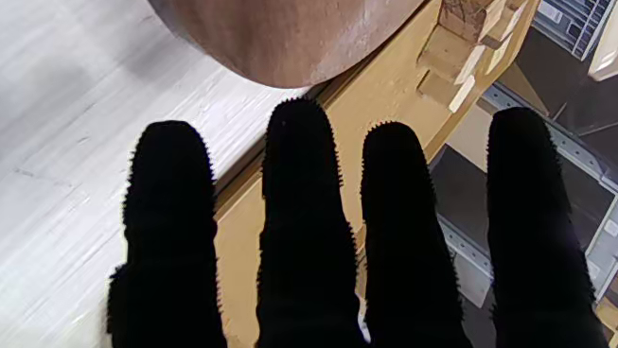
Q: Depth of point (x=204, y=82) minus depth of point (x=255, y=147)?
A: -0.054 meters.
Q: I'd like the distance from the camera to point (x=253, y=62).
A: 0.160 meters.
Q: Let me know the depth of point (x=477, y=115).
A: 0.703 meters.
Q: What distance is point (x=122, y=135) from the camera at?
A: 0.161 meters.
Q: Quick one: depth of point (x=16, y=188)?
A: 0.141 meters.
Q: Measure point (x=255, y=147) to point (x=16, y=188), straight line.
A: 0.105 meters.
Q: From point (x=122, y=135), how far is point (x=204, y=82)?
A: 0.033 meters.
